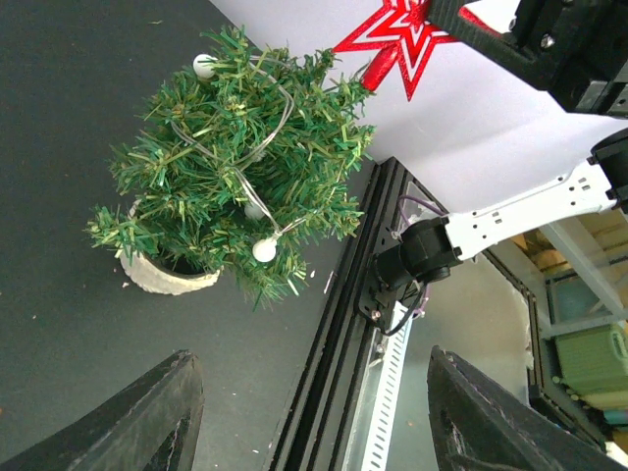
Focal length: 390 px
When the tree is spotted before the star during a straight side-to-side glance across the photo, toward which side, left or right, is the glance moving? right
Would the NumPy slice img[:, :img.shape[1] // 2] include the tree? yes
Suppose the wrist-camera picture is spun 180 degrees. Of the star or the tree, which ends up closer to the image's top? the tree
